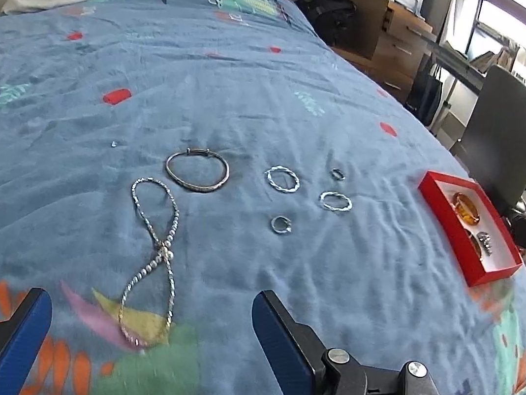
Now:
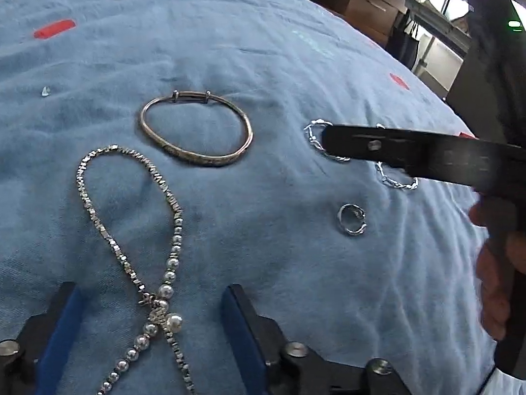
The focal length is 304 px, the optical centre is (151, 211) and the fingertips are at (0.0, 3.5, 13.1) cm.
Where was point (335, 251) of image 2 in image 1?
[263, 238]
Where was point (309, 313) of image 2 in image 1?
[241, 264]
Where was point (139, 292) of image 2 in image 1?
[155, 241]
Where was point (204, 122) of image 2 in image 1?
[201, 168]
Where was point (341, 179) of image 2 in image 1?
[280, 202]
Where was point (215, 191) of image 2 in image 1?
[199, 203]
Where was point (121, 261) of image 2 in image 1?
[149, 227]
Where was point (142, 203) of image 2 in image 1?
[161, 205]
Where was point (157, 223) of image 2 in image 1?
[167, 214]
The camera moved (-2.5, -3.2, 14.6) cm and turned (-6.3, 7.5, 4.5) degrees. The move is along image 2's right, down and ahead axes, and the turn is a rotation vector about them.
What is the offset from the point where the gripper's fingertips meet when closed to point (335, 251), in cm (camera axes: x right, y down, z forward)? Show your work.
In image 1: (263, 238)
Lens distortion: too large to triangulate
Depth: about 13.4 cm
Right of the camera: about 9.4 cm
Down from the camera: about 2.0 cm
From the fingertips = (right, down, depth) - fingertips = (9.4, 2.0, 13.4) - (0.0, 3.5, 13.1) = (9.4, -1.5, 0.3) cm
Between the fingers? no
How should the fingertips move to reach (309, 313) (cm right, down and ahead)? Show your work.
In image 1: (241, 264)
Lens distortion: too large to triangulate
Depth: about 11.4 cm
Right of the camera: about 6.9 cm
Down from the camera: about 4.4 cm
From the fingertips = (right, down, depth) - fingertips = (6.9, 4.4, 11.4) - (0.0, 3.5, 13.1) = (6.9, 0.9, -1.7) cm
Between the fingers? no
